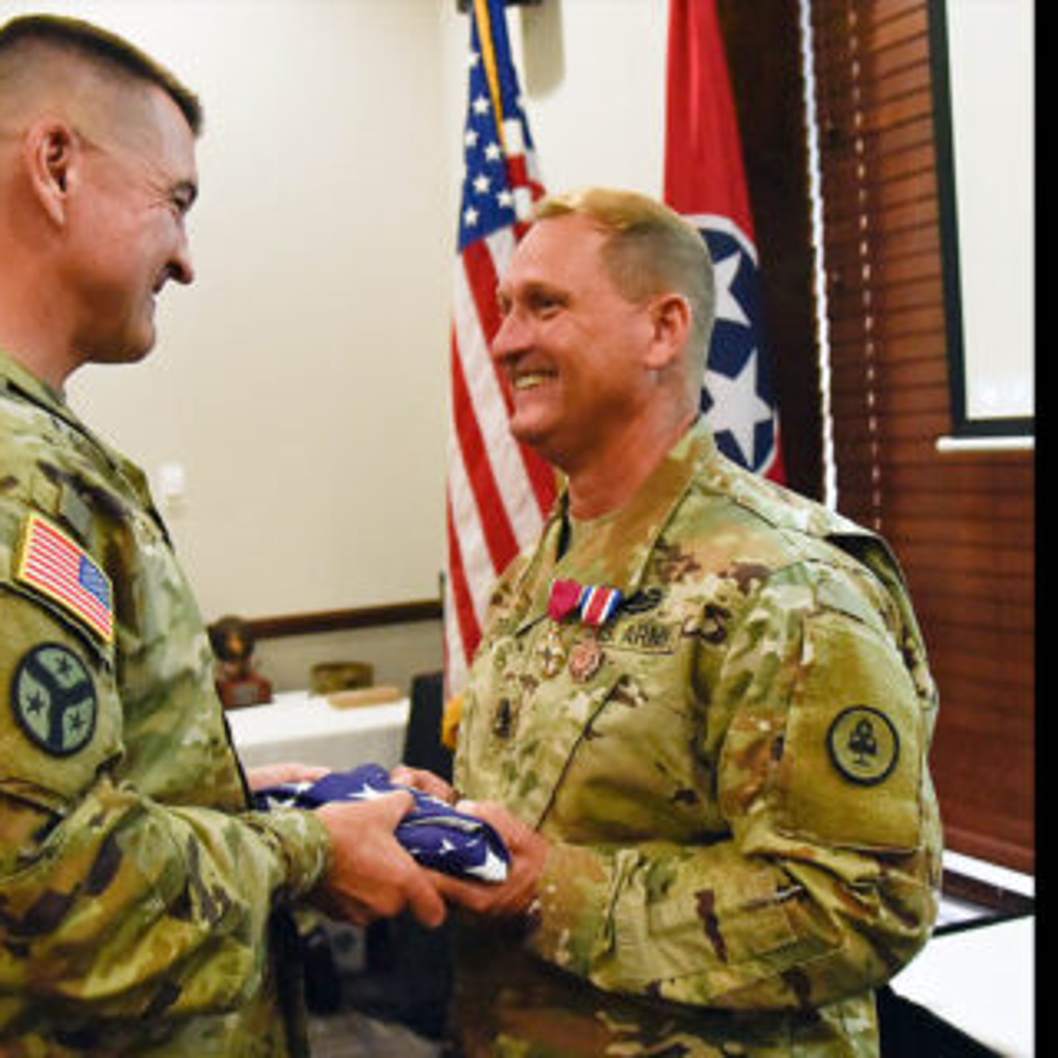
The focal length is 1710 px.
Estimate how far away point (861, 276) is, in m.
2.61
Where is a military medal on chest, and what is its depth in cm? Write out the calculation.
Position in the image: (586, 616)
Endpoints: (580, 679), (583, 586)
Apparent span = √((583 - 580)² + (679 - 586)²) = 93 px
Actual span ≈ 9.1 cm
Depth = focal length × actual span / apparent span = 1710 × 9.1 / 93 = 167.3 cm
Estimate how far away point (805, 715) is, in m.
1.49
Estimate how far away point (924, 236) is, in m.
2.48
